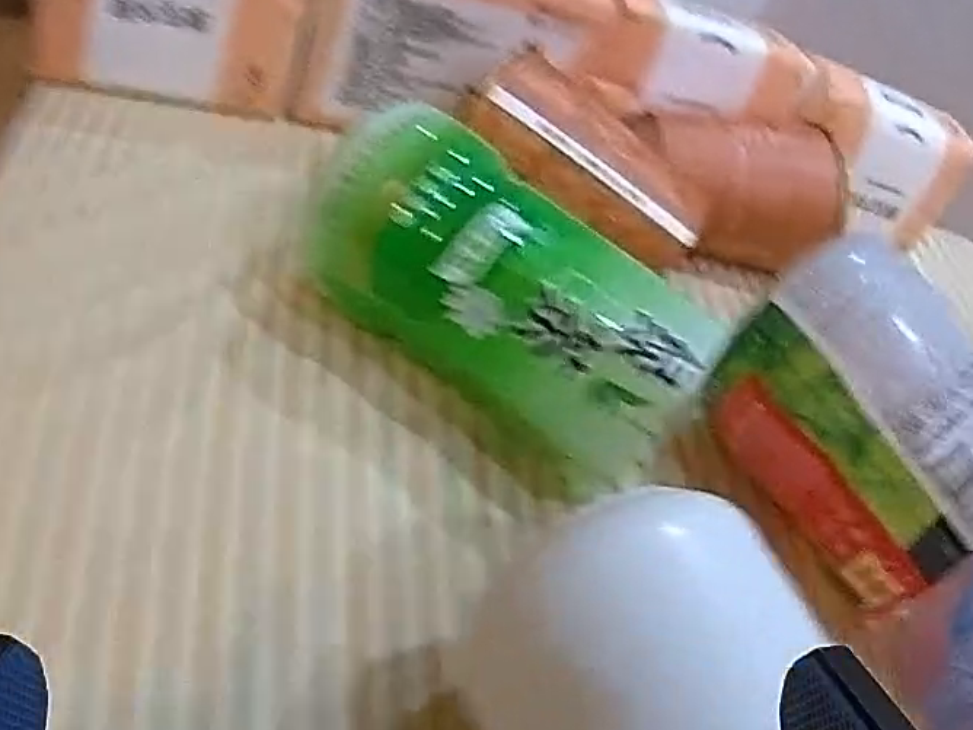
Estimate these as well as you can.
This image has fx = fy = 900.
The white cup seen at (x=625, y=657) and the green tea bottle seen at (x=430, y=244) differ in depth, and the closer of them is the white cup.
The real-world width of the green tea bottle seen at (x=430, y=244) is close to 5.7 centimetres.
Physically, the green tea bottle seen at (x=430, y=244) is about 11.4 centimetres in length.
